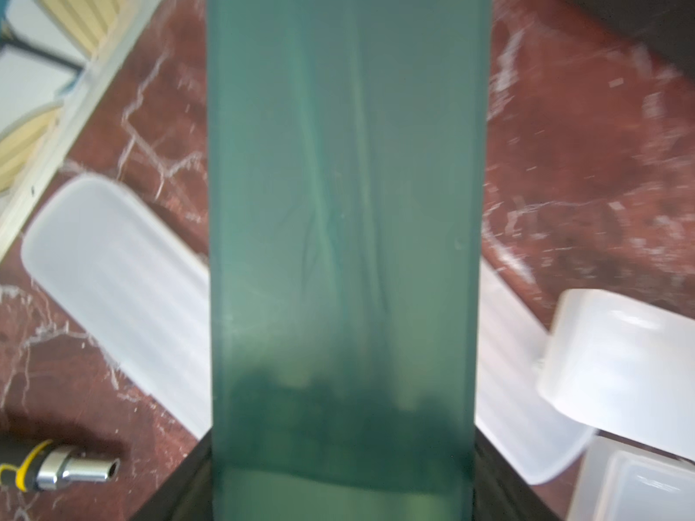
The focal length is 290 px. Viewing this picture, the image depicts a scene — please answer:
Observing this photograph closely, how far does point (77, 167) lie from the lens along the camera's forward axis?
0.643ft

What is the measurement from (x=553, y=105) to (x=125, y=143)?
296mm

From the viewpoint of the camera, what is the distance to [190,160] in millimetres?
198

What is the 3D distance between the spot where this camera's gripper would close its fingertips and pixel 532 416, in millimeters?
158

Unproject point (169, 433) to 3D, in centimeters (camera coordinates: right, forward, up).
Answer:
(-12.2, 19.7, -11.1)

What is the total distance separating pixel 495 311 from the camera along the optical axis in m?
0.190

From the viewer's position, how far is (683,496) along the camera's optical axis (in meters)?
0.186

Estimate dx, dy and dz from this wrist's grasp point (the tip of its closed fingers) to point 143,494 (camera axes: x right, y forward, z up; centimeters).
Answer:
(-13.8, 10.2, -10.0)

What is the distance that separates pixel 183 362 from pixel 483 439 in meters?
0.185

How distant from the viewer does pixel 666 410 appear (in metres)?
0.164

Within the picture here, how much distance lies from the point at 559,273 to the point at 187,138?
27.1cm

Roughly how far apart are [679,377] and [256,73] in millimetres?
249

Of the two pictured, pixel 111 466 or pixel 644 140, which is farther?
pixel 644 140

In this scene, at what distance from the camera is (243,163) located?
0.066m

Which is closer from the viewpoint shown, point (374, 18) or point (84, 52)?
point (374, 18)

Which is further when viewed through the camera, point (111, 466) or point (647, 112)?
point (647, 112)

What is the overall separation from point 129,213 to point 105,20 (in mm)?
130

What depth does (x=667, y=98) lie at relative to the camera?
20.7 centimetres

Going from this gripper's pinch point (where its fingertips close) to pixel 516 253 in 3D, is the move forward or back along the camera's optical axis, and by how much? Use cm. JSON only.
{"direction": "forward", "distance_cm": 10.8}

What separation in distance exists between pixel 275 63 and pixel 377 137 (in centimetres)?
2.8

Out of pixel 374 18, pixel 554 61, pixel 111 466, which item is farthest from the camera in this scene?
pixel 554 61

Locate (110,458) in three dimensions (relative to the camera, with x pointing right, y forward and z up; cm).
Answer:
(-15.4, 18.7, -12.0)

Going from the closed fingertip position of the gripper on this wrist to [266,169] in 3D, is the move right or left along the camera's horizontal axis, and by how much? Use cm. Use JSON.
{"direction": "left", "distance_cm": 1.7}

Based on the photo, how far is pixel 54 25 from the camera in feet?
0.663

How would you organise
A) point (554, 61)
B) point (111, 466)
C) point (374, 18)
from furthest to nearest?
1. point (554, 61)
2. point (111, 466)
3. point (374, 18)

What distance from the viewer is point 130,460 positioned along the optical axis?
0.197m

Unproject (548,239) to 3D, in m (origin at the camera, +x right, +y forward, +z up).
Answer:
(0.139, 0.205, 0.014)
